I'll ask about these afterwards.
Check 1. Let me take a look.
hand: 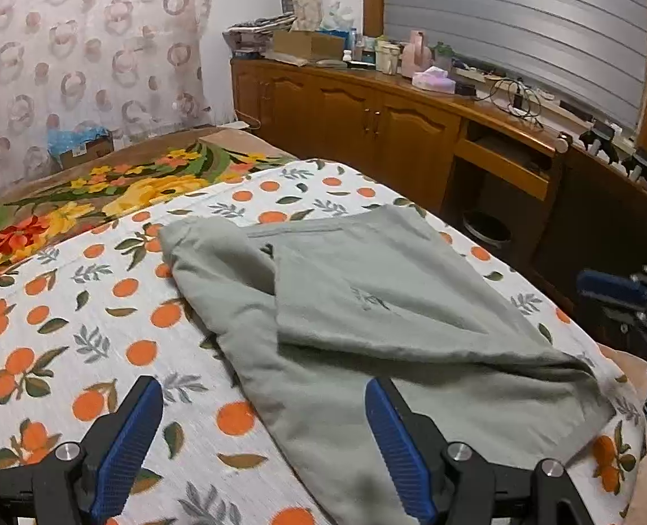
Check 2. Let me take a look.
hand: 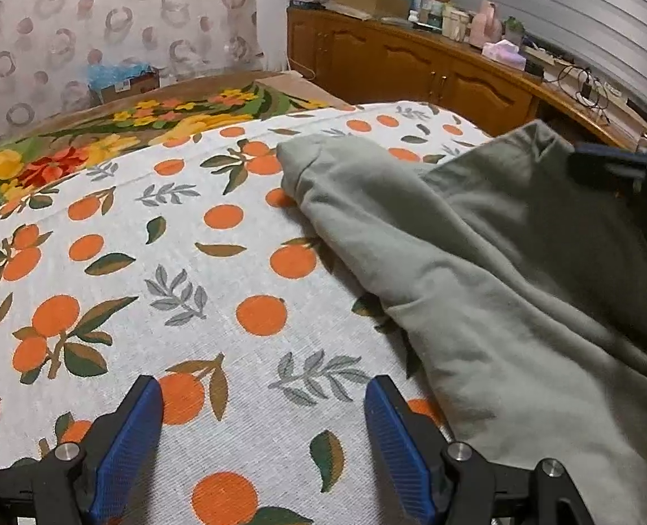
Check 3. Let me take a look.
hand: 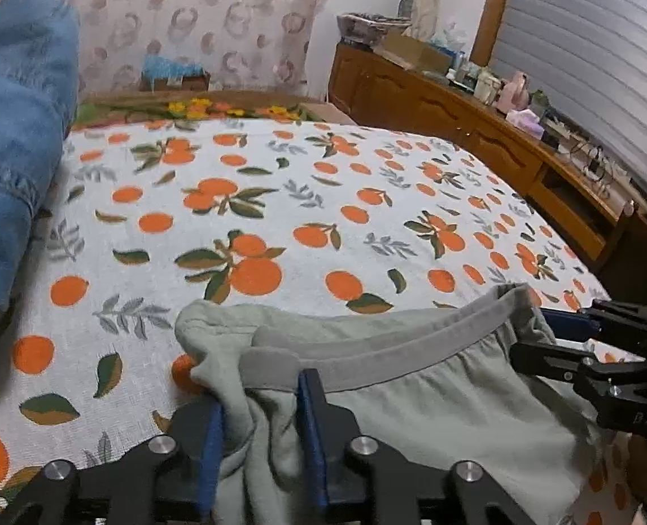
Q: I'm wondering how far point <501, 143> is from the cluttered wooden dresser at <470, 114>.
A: 192 millimeters.
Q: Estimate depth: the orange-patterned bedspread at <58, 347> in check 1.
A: 175 millimeters.
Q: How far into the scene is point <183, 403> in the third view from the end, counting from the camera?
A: 164 millimeters.
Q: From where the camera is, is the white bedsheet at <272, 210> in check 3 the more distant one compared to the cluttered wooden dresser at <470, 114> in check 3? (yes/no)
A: No.
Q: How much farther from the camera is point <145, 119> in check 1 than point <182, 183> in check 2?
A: 1433 millimeters.
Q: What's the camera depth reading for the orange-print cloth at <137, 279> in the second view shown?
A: 140 millimeters.
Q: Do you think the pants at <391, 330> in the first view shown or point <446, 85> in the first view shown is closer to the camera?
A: The pants at <391, 330> in the first view shown.
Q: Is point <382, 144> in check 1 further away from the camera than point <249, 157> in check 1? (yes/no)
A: Yes.
